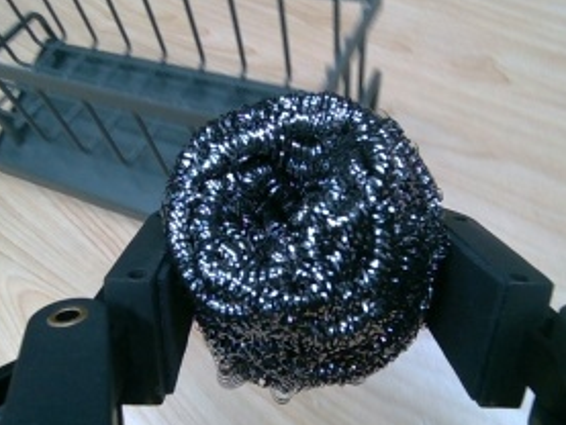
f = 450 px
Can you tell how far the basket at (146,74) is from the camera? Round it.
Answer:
The basket at (146,74) sits about 27 centimeters away.
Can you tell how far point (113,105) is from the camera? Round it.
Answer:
Point (113,105) sits about 17 centimeters away.
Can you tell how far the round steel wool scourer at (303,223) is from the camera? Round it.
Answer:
The round steel wool scourer at (303,223) sits about 7 centimeters away.
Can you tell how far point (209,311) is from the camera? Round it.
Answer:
Point (209,311) sits about 7 centimeters away.
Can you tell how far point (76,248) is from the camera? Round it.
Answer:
Point (76,248) sits about 25 centimeters away.
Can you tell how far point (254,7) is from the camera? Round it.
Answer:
Point (254,7) sits about 36 centimeters away.
